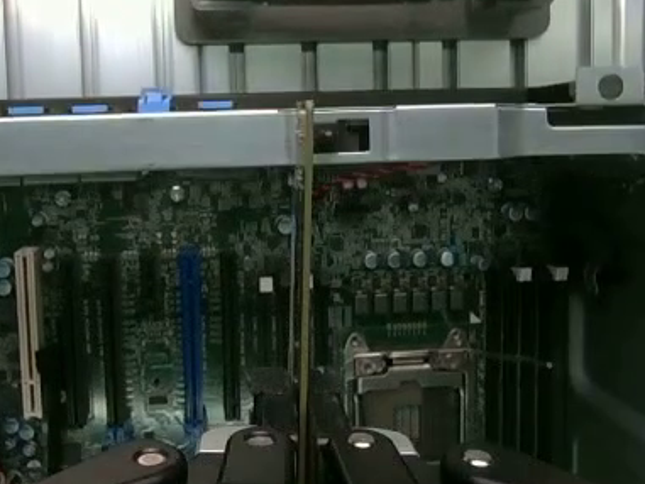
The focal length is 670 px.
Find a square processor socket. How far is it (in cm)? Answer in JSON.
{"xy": [407, 369], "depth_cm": 36.5}
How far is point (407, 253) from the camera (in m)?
0.364
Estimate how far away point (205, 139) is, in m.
0.200
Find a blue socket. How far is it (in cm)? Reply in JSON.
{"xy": [190, 334], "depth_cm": 35.2}
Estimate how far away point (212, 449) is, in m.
0.112
